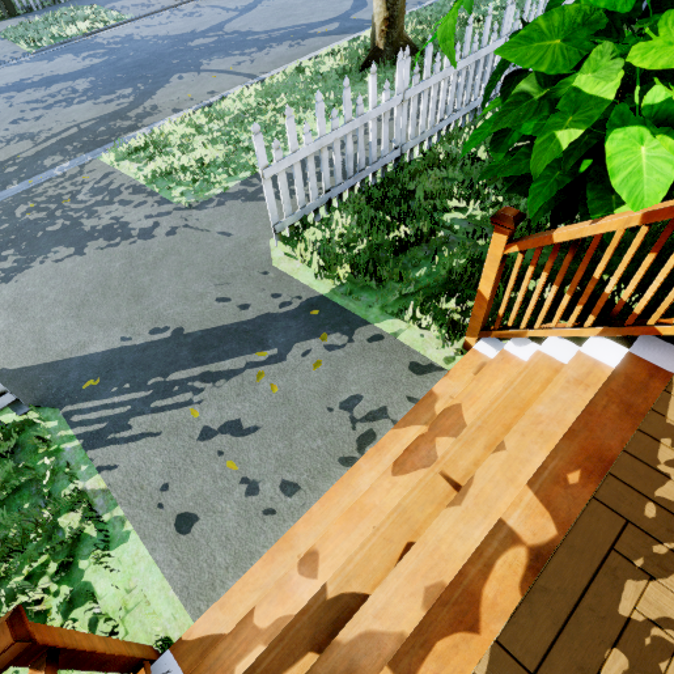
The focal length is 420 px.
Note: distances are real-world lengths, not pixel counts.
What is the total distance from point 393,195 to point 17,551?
4674mm

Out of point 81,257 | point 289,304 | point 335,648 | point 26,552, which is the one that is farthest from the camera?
point 81,257

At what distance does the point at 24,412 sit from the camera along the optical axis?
3.27 metres

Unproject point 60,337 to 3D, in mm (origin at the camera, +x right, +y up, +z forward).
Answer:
(-2611, -11, 3821)

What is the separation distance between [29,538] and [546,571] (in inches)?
115

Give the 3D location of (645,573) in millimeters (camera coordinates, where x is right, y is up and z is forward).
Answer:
(1140, -884, 1562)

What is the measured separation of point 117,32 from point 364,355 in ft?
42.7

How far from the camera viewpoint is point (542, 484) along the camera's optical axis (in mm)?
1840

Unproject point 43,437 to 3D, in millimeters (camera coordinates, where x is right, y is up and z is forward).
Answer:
(-2200, -761, 2979)

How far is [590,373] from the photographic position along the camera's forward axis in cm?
239

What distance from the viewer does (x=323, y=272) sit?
401cm

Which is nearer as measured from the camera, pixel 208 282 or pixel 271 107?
pixel 208 282

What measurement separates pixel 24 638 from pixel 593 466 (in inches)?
88.1

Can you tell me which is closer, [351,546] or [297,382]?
[351,546]

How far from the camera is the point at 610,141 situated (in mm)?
1998

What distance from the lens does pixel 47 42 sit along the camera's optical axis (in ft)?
36.0

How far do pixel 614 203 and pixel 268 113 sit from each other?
18.6 ft

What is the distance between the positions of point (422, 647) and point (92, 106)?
9824 millimetres

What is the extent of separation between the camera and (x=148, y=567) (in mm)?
2366

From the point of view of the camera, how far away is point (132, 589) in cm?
229

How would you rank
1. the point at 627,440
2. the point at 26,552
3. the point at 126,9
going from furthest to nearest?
the point at 126,9
the point at 26,552
the point at 627,440

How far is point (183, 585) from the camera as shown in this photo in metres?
2.28

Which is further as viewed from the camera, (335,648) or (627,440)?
(627,440)
